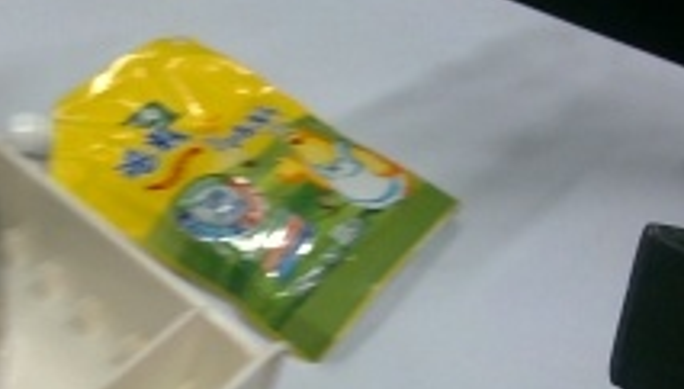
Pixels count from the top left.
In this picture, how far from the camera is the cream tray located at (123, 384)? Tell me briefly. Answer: 19.4 cm.
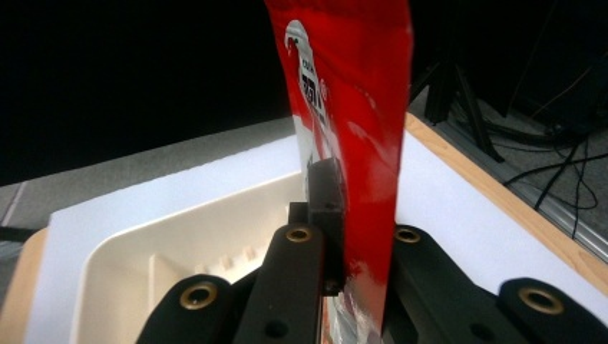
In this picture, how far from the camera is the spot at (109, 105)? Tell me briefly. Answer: 113.0 cm.
